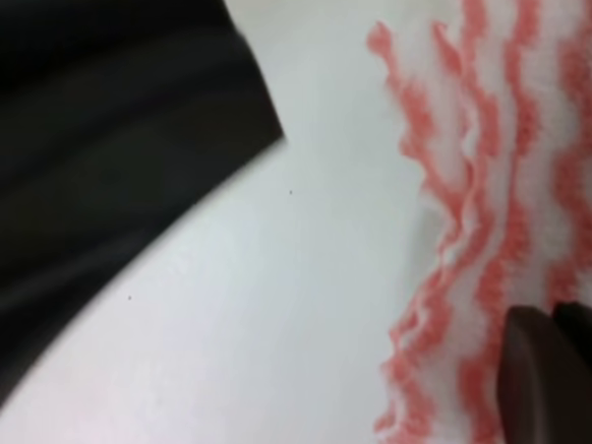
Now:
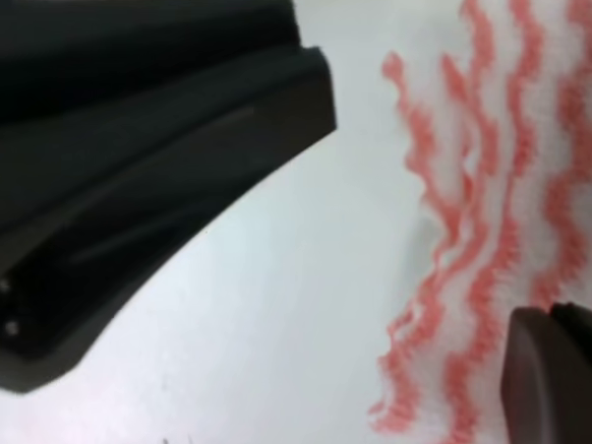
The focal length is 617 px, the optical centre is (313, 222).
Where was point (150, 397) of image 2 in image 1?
[142, 419]
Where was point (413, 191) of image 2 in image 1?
[407, 180]
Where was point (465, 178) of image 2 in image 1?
[465, 161]
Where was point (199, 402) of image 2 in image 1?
[194, 422]
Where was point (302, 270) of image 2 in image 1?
[293, 274]
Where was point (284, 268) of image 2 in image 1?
[273, 273]
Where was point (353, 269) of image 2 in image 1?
[347, 270]
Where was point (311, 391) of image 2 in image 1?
[311, 404]
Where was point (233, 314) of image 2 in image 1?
[223, 325]
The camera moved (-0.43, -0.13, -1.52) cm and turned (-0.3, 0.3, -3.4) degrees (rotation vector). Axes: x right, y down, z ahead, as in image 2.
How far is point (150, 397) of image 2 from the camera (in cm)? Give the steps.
In image 1: (142, 419)
Lens distortion: small
Without the rotation = (142, 419) rotated by (0.3, -0.3, 3.4) degrees = (128, 405)
Parallax in x = 128 − 150 = -22 px
Pixels from centre = 128 − 313 = -185 px
Depth = (focal length × move right − pixels from centre × move ahead) ÷ parallax = (617 × (-0.43) − (-185) × (-1.52)) ÷ (-22) = (-265.31 − 281.2) ÷ (-22) = -546.51 ÷ (-22) = 24.8 cm
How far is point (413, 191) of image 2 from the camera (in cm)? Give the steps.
In image 1: (407, 180)
Lens distortion: small
Without the rotation = (407, 180) rotated by (0.3, -0.3, 3.4) degrees = (406, 182)
Parallax in y = 182 − 191 = -9 px, too small to triangulate
Estimated depth ≈ 17.2 cm
